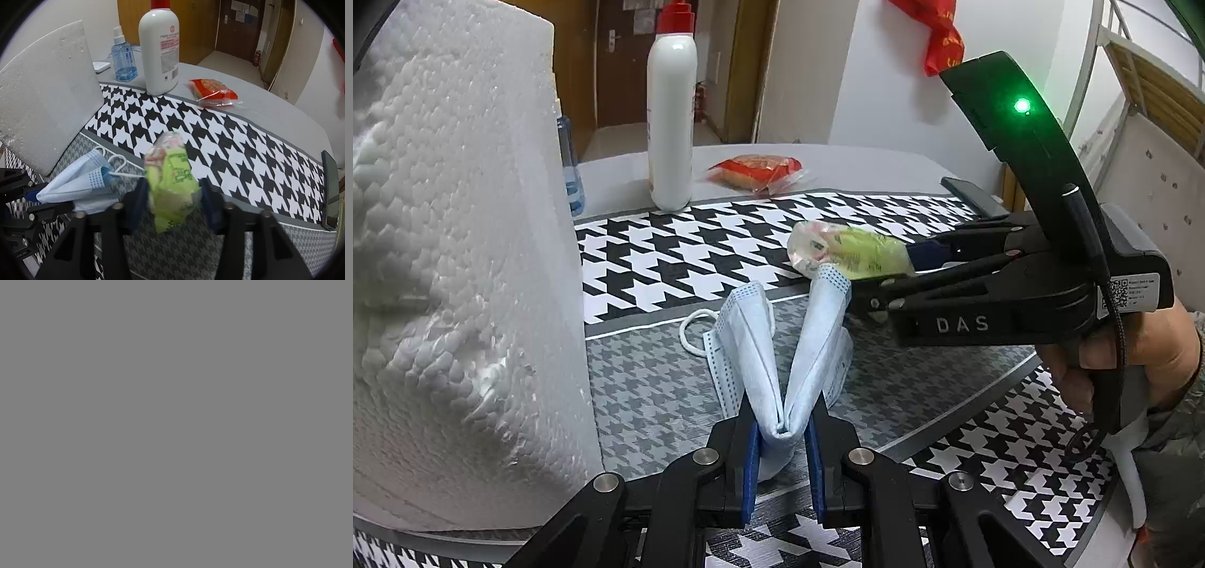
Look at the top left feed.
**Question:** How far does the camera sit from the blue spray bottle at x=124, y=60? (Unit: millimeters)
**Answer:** 218 mm

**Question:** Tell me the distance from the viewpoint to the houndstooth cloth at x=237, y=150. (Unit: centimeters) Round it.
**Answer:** 15 cm

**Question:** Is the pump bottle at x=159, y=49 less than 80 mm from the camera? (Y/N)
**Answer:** N

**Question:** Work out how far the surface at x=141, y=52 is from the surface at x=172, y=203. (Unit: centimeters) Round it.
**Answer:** 20 cm

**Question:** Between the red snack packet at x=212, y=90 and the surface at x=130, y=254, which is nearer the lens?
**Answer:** the surface at x=130, y=254

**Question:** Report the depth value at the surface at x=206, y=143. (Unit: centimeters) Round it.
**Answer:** 16 cm

